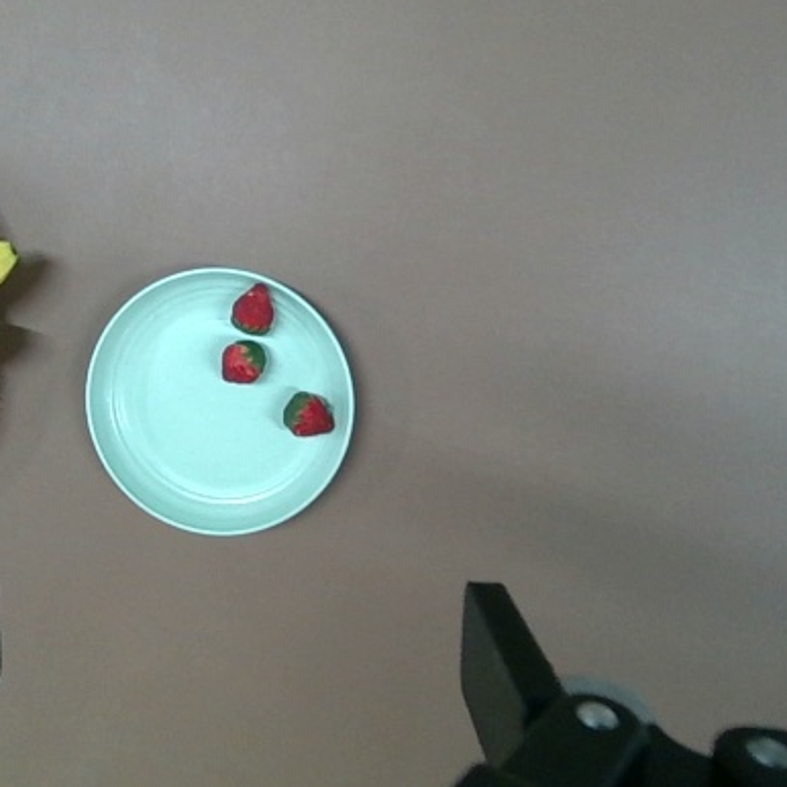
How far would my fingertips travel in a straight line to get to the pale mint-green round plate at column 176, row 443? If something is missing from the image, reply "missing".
0.450 m
